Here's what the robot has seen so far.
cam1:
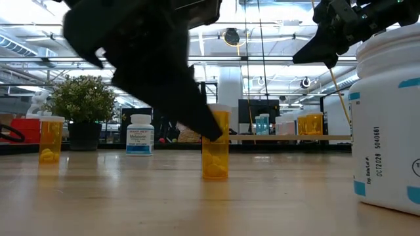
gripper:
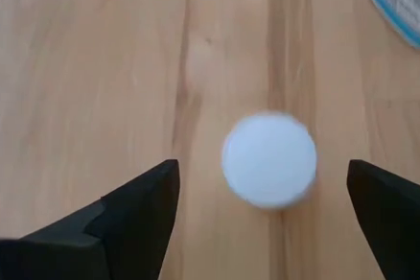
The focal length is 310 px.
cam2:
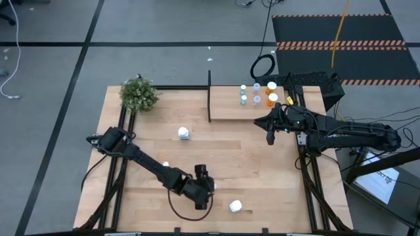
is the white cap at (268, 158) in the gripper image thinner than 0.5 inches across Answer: No.
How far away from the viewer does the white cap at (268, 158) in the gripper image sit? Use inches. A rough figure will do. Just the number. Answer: 3
